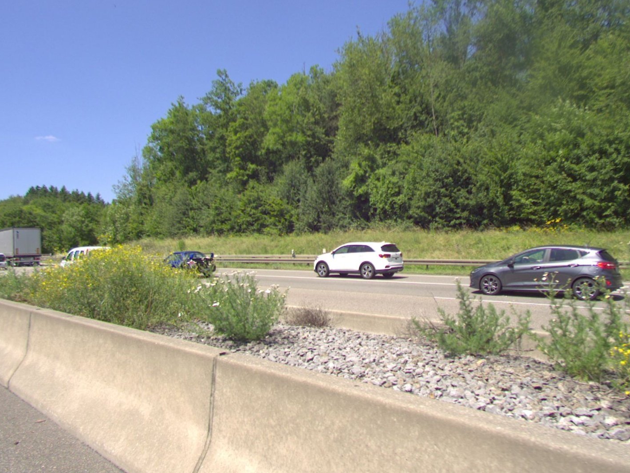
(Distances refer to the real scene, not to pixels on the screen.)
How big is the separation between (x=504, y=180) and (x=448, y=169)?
12.5 ft

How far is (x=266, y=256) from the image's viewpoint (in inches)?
1423

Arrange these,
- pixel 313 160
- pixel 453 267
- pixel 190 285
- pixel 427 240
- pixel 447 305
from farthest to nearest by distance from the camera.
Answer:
pixel 313 160 > pixel 427 240 > pixel 453 267 > pixel 447 305 > pixel 190 285

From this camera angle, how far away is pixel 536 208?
25.9m

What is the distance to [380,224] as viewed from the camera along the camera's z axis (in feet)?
113

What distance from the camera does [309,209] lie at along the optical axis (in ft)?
130

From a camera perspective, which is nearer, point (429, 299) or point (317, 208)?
point (429, 299)

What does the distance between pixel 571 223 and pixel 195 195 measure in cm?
3968

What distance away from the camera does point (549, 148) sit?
25948 mm

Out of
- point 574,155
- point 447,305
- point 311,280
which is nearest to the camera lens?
point 447,305

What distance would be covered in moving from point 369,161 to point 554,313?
87.8 feet

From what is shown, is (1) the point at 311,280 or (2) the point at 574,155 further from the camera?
(2) the point at 574,155

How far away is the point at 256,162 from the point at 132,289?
4472 cm

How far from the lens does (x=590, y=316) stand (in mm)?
8897

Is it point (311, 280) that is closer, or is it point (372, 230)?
point (311, 280)

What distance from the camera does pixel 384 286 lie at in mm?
17091

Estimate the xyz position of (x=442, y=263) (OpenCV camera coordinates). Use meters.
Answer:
(6.67, 1.36, 23.07)

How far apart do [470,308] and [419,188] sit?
68.8 feet

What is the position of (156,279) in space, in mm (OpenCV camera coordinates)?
(-1784, 468, 5010)

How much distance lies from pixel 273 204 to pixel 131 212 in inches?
1129

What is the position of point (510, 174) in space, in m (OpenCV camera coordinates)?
(12.26, -3.79, 27.53)

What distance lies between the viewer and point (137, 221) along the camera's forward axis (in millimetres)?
60714

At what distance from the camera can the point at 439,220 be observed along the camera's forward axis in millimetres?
29368
